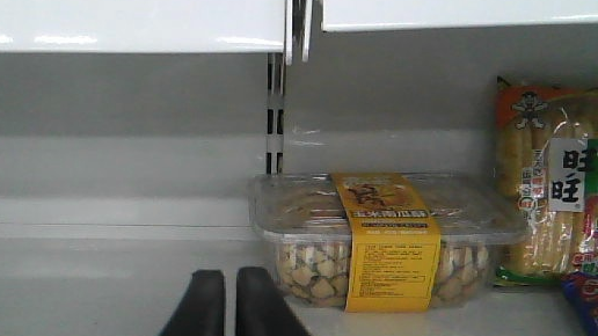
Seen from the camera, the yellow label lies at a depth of 48.3 centimetres.
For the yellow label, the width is 7.3 centimetres.
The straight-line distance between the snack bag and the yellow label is 19.0 centimetres.
